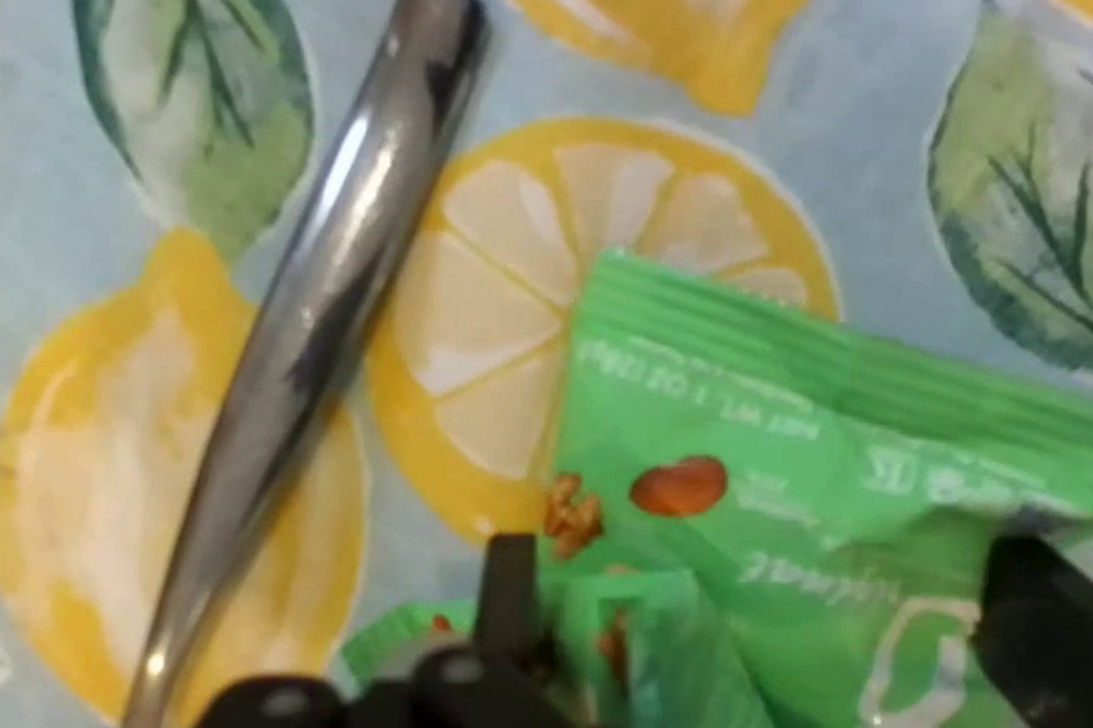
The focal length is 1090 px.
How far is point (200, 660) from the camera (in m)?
0.19
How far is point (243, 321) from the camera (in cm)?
17.7
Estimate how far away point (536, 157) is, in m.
0.17
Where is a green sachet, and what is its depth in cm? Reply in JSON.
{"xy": [798, 461], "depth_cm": 15.8}
